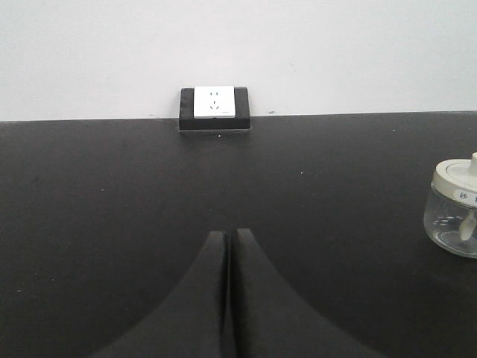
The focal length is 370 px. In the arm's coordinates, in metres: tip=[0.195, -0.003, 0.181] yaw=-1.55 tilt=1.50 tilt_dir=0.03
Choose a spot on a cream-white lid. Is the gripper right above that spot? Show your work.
Cream-white lid: pixel (455, 180)
Where the gripper would land: below the picture
Gap right in the picture ~ 0.214 m
Gap up in the picture ~ 0.211 m
Picture right, in the arm's axes = (cos(yaw), sin(yaw)) = (cos(-1.55), sin(-1.55)) = (0.021, -1.000)
Picture up, in the arm's axes = (-sin(yaw), cos(yaw)) = (1.000, 0.021)
Move = gap right * picture right + gap up * picture up = 0.214 * (0.021, -1.000) + 0.211 * (1.000, 0.021) = (0.215, -0.210) m
Target = tip + move = (0.195, -0.003) + (0.215, -0.210) = (0.410, -0.213) m
Length of the move = sqrt(0.215**2 + (-0.210)**2) = 0.301 m
Lined up (within 0.02 m)? 0.301 >= 0.02, so no
